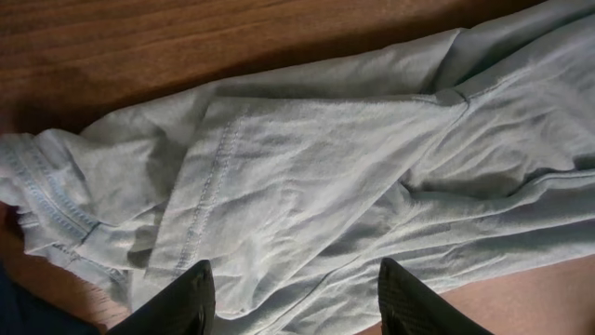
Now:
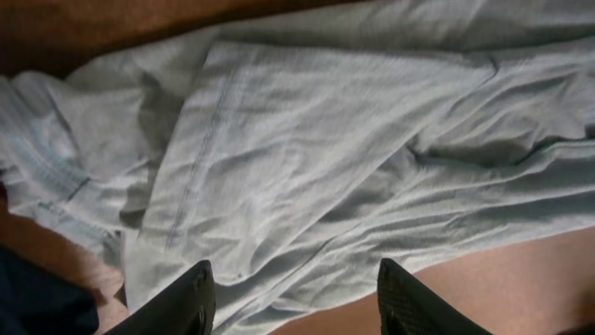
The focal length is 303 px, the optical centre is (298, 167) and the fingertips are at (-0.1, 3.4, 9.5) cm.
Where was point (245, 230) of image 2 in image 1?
[247, 266]
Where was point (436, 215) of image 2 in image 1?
[433, 247]
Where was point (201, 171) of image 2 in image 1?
[203, 215]
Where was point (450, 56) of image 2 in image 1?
[425, 97]
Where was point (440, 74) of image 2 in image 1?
[418, 114]
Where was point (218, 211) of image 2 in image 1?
[219, 251]
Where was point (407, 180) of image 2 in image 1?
[402, 214]
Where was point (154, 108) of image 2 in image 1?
[161, 157]
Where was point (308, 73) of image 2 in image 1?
[297, 120]
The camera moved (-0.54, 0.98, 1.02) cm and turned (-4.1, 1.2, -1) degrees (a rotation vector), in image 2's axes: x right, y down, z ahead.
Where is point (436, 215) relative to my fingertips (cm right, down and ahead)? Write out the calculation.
Match in image 1: (433, 247)
Lens distortion: small
Without the rotation = (433, 247) rotated by (4.1, -1.2, 1) degrees = (422, 226)
Parallax in x = 422 − 436 = -14 px
Pixels from centre = 422 − 298 = 124 px
Depth = (focal length × move right − pixels from centre × move ahead) / parallax = (303 × (-0.54) − 124 × 1.02) / (-14) = (-163.62 − 126.48) / (-14) = -290.1 / (-14) = 20.7 cm
Right of the camera = (x − centre x) × depth / focal length = (436 − 298) × 20.7 / 303 = 9.4 cm
Down from the camera = (y − centre y) × depth / focal length = (215 − 167) × 20.7 / 303 = 3.3 cm
From the fingertips = (right, down, depth) − fingertips = (9.4, 3.3, 20.7) − (-0.1, 3.4, 9.5) = (9.5, -0.1, 11.2) cm
Between the fingers? no
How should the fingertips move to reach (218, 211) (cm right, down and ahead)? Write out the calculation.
Match in image 1: (219, 251)
Lens distortion: small
Without the rotation = (219, 251) rotated by (4.1, -1.2, 1) degrees = (212, 227)
Parallax in y = 227 − 211 = 16 px
Pixels from centre = 227 − 167 = 60 px
Depth = (focal length × move down − pixels from centre × move ahead) / parallax = (303 × 0.98 − 60 × 1.02) / 16 = (296.94 − 61.2) / 16 = 235.74 / 16 = 14.7 cm
Right of the camera = (x − centre x) × depth / focal length = (218 − 298) × 14.7 / 303 = -3.9 cm
Down from the camera = (y − centre y) × depth / focal length = (211 − 167) × 14.7 / 303 = 2.1 cm
From the fingertips = (right, down, depth) − fingertips = (-3.9, 2.1, 14.7) − (-0.1, 3.4, 9.5) = (-3.8, -1.3, 5.2) cm
Between the fingers? no
